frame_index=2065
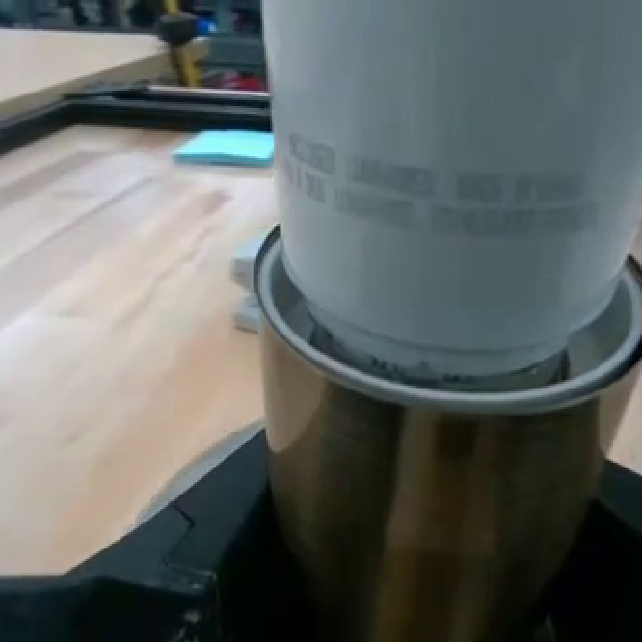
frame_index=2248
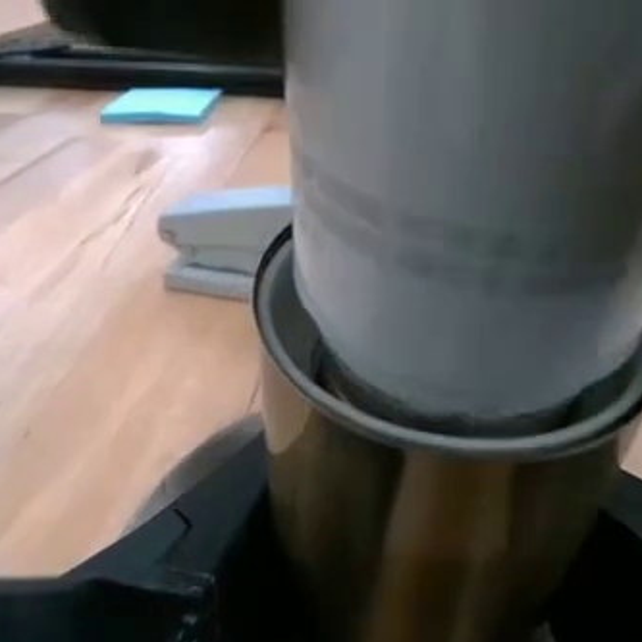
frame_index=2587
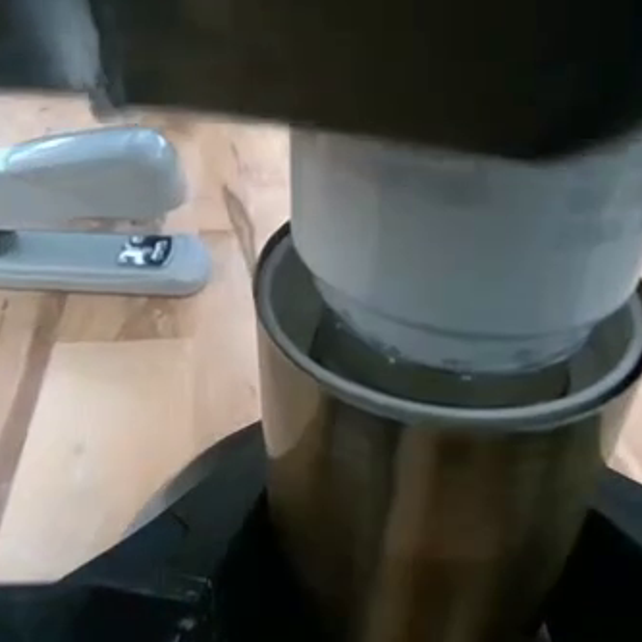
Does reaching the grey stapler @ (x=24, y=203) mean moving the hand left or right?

Left.

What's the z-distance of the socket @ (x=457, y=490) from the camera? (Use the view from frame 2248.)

5.9 cm.

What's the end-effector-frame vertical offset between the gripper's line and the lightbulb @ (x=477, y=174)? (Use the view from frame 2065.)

Up 5.2 cm.

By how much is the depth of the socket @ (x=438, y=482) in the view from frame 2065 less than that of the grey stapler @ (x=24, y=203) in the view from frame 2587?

14.0 cm.

